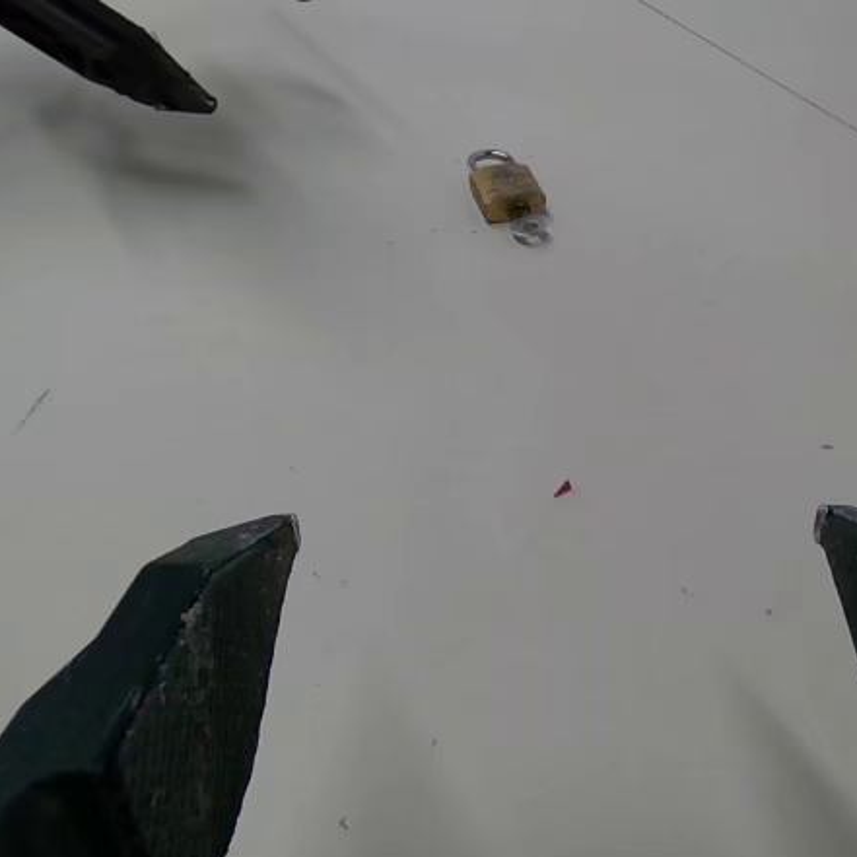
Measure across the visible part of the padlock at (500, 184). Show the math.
Actual span ≈ 2.3 cm
Opposite edges: (473, 191), (534, 176)
Apparent span = √((534 − 473)² + (191 − 176)²) = 63 px
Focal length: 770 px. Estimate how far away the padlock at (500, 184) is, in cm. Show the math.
Distance from the camera = focal length × actual span / apparent span = 770 × 2.3 / 63 = 28.1 cm
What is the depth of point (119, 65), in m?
0.25
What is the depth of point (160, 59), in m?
0.26
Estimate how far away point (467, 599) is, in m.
0.17
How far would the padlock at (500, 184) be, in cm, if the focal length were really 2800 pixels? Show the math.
Distance from the camera = focal length × actual span / apparent span = 2800 × 2.3 / 63 = 102.2 cm
